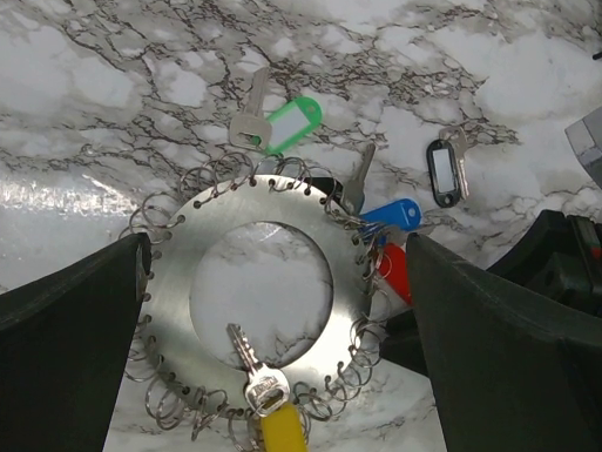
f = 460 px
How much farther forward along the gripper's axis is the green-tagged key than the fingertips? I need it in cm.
Estimated 13.8 cm.

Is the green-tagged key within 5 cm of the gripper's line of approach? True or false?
false

